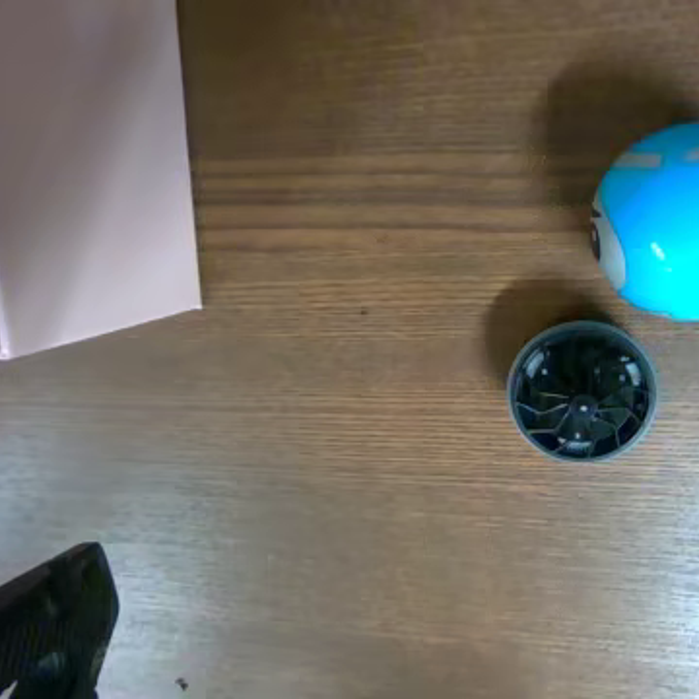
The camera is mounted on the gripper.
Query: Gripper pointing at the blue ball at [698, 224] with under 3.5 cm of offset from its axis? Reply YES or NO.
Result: NO.
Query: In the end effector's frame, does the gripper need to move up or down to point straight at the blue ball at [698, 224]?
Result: Up.
